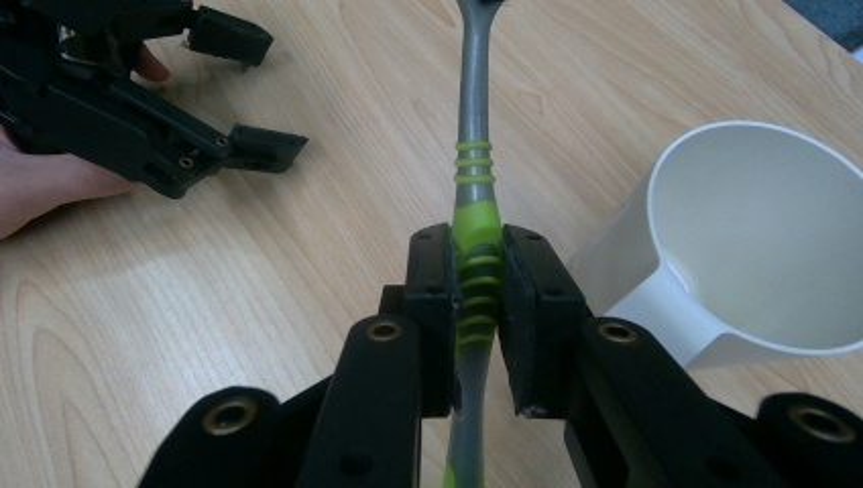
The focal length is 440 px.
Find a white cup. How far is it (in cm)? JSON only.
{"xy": [760, 253], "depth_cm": 17.5}
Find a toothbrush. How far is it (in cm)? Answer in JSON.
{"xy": [473, 153], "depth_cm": 10.0}
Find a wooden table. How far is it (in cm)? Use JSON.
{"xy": [308, 267], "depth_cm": 22.4}
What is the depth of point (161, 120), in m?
0.185
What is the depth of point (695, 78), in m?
0.271
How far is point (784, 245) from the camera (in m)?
0.164
